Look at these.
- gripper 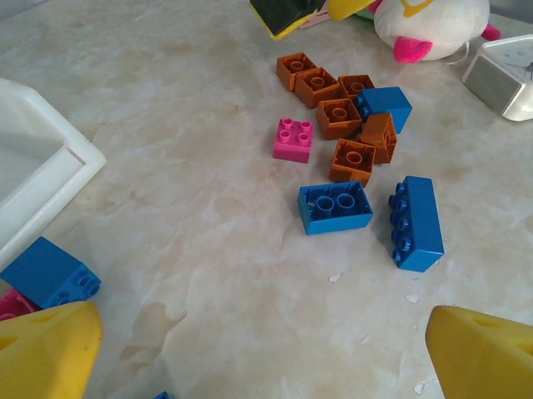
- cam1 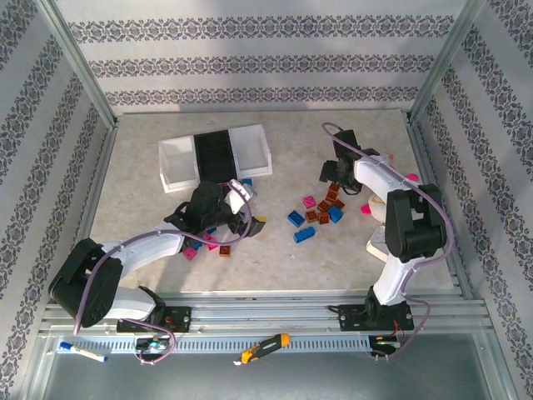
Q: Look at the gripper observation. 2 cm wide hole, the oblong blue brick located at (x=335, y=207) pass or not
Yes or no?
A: no
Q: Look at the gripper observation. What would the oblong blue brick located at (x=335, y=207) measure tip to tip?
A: 5.1 cm
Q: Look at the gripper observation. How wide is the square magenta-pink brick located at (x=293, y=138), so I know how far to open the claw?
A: 3.1 cm
